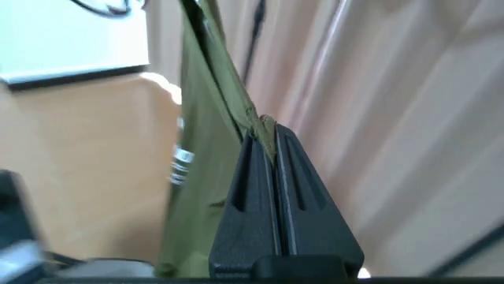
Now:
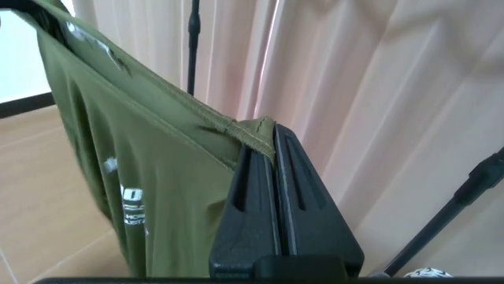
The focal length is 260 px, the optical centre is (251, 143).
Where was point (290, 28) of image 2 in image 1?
[353, 25]
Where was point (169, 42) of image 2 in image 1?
[228, 33]
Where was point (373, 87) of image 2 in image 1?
[437, 90]
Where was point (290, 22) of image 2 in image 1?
[354, 19]
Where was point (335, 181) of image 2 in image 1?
[379, 184]
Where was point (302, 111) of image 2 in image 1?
[355, 110]
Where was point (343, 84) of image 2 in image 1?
[403, 85]
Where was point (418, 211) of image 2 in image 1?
[470, 226]
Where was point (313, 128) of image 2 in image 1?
[363, 128]
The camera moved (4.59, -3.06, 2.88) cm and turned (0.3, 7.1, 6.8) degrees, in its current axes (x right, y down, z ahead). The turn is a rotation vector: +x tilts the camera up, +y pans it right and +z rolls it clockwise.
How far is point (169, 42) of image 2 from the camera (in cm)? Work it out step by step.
Match in image 1: (228, 33)
Lens distortion: small
Corrected for the turn = (228, 33) rotated by (-0.3, -7.1, -6.8) degrees = (182, 38)
Shift in x = 182 − 169 = 13 px
Pixels from centre = 182 − 251 = -69 px
Depth = (focal length × move right − pixels from centre × move ahead) ÷ shift = (260 × 4.59 − (-69) × 2.88) ÷ 13 = (1193.4 − (-198.72)) ÷ 13 = 1392.12 ÷ 13 = 107.1 cm
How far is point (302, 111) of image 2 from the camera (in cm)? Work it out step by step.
Match in image 1: (355, 110)
Lens distortion: small
Corrected for the turn = (355, 110) rotated by (-0.3, -7.1, -6.8) degrees = (315, 103)
Shift in x = 315 − 302 = 13 px
Pixels from centre = 315 − 251 = 64 px
Depth = (focal length × move right − pixels from centre × move ahead) ÷ shift = (260 × 4.59 − 64 × 2.88) ÷ 13 = (1193.4 − 184.32) ÷ 13 = 1009.08 ÷ 13 = 77.6 cm
